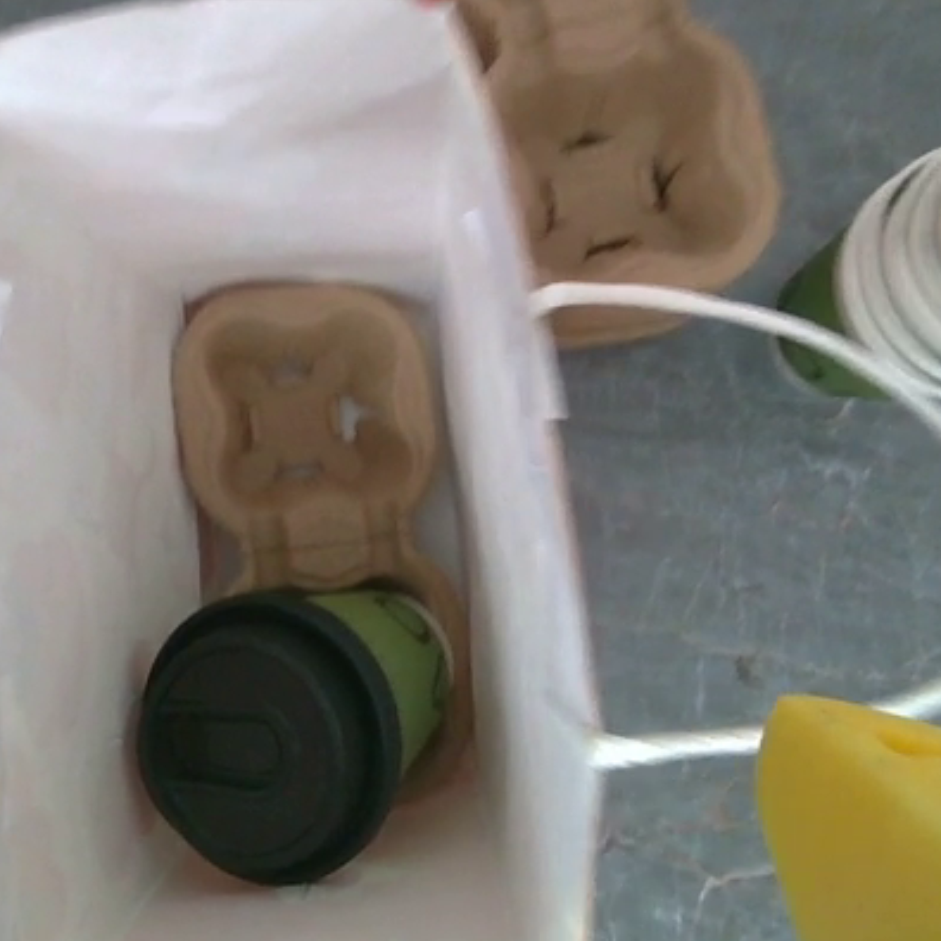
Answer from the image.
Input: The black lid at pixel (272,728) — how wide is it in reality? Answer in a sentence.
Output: The real-world width of the black lid at pixel (272,728) is close to 8.6cm.
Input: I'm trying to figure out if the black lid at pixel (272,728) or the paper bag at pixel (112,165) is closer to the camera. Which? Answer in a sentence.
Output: In the comparison between the black lid at pixel (272,728) and the paper bag at pixel (112,165), the closer to the camera is the paper bag.
